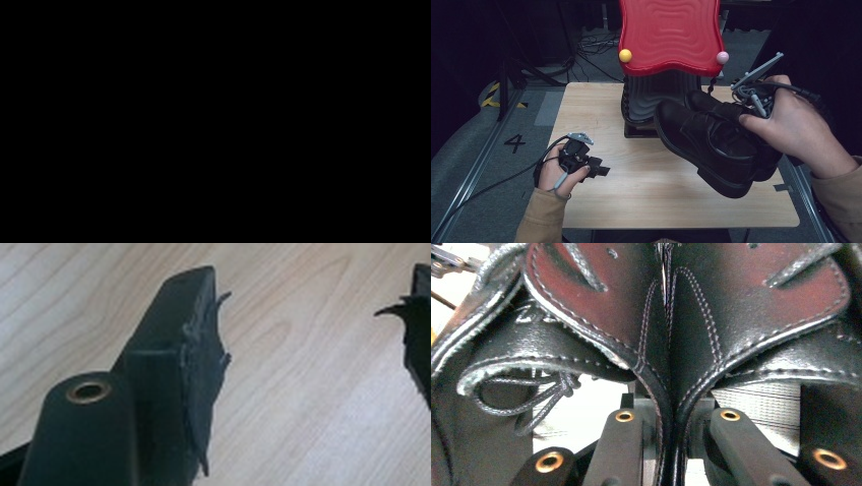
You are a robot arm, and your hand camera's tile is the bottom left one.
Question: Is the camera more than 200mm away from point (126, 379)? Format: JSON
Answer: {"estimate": false}

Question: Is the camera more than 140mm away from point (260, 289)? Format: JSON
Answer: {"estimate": true}

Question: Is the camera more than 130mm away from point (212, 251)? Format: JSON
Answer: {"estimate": true}

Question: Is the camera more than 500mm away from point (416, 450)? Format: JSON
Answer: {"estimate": false}

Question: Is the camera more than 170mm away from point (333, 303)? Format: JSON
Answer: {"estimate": true}

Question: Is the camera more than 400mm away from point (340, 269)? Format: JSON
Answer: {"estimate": false}

